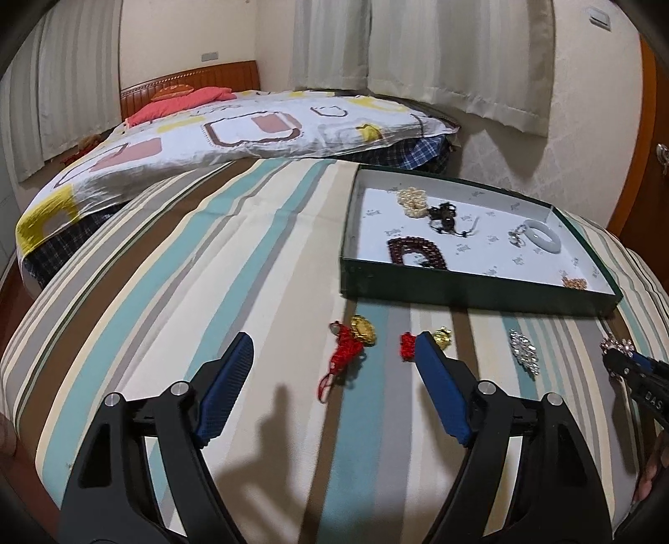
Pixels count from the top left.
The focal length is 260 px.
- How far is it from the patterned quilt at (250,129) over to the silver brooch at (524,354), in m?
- 0.693 meters
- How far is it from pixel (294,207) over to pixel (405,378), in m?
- 0.224 meters
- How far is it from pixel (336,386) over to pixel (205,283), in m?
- 0.136 meters
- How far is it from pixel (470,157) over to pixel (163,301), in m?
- 1.108 meters
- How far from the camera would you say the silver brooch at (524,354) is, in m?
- 0.145 meters
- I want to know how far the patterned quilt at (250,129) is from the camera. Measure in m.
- 0.566 meters
